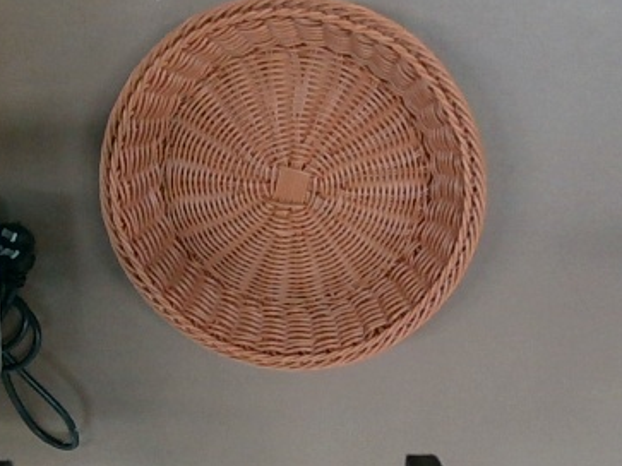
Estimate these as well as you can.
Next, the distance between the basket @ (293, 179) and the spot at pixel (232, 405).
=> About 0.234m
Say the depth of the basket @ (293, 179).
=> About 0.546m
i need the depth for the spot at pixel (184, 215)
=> About 0.561m
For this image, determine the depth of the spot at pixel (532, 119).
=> About 0.535m
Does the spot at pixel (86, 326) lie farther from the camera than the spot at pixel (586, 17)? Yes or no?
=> Yes
